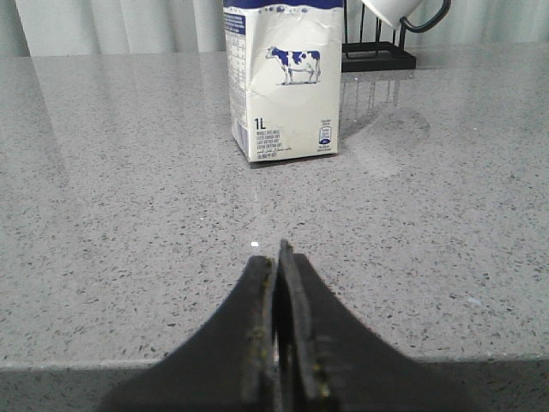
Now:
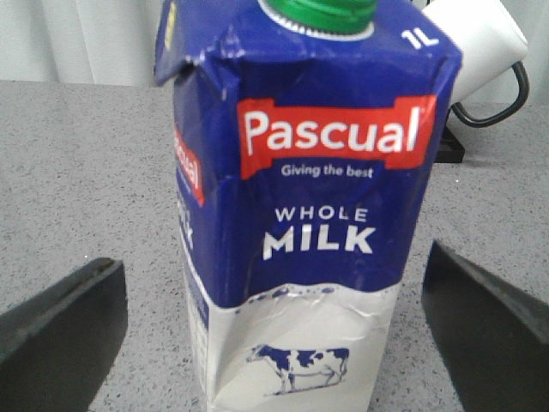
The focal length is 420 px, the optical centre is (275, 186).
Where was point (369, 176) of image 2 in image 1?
out of view
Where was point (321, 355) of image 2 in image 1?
[304, 55]
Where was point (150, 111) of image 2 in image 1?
[177, 62]
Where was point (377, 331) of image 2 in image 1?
[333, 43]
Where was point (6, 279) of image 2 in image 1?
[101, 123]
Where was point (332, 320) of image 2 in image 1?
[308, 31]
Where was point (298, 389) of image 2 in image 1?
[294, 82]
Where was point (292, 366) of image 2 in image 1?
[290, 63]
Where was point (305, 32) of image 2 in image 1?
out of view
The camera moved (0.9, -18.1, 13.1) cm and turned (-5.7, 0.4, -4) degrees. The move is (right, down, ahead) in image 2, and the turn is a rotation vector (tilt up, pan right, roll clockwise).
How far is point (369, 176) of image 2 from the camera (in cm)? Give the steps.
In image 1: out of view, so can't triangulate
Depth: about 12.0 cm
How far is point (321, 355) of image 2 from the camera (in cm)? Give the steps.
In image 1: (304, 55)
Lens distortion: small
With the camera's turn undone = (304, 55) rotated by (5.7, -0.4, 4) degrees = (313, 10)
Disparity in y = 10 - 355 = -345 px
Pixels from centre = 10 - 186 = -176 px
Depth = (focal length * move down - pixels from centre * move ahead) / disparity = (420 * (-18.1) - (-176) * 13.1) / (-345) = (-7602 - (-2305.6)) / (-345) = -5296.4 / (-345) = 15.4 cm
